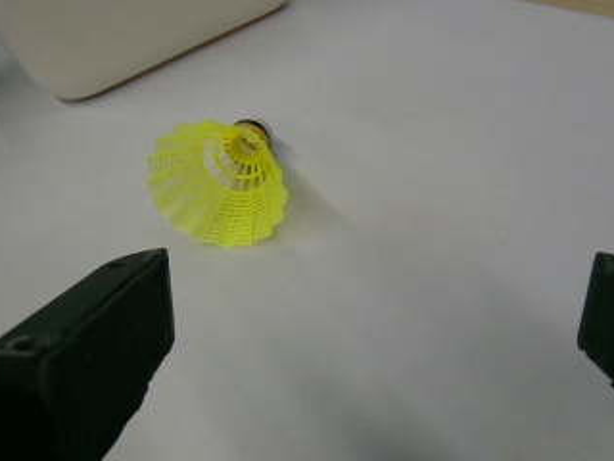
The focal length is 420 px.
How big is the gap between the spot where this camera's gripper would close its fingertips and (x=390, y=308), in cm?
6.7

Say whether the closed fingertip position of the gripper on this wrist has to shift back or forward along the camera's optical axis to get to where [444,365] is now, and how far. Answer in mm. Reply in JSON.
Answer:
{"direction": "forward", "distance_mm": 39}

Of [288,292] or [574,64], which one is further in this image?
[574,64]

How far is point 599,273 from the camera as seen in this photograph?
0.08m

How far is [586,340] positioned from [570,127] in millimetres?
184

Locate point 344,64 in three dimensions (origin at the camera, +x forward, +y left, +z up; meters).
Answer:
(0.317, -0.029, 0.127)

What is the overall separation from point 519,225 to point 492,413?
88 mm

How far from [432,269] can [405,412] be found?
0.202 feet

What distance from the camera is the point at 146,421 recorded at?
0.528ft

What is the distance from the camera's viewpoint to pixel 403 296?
0.569 ft

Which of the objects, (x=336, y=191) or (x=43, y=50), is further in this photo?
(x=43, y=50)

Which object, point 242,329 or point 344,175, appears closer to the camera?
point 242,329

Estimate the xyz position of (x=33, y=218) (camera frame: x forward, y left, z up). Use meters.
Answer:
(0.257, 0.162, 0.008)

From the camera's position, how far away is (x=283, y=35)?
0.37 m

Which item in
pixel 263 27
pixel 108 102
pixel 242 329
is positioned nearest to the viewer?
pixel 242 329

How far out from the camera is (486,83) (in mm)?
266

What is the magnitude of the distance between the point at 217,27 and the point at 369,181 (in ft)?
0.79

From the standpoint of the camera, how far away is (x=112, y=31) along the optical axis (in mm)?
322

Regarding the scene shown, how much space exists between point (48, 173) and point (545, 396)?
0.31 m

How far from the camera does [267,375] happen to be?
0.16m

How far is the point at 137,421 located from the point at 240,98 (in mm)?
224

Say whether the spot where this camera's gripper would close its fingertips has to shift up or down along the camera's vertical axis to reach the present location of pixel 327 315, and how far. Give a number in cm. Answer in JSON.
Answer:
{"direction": "down", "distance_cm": 2.9}

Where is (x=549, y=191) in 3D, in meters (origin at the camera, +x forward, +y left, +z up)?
(0.195, -0.118, 0.019)

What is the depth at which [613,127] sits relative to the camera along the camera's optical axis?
215 mm

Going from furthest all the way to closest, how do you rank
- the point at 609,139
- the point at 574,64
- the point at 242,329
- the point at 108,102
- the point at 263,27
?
the point at 263,27 > the point at 108,102 > the point at 574,64 > the point at 609,139 > the point at 242,329

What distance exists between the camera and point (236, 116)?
0.960ft

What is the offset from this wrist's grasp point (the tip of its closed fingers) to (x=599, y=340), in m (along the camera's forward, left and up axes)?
(-0.033, -0.042, -0.016)
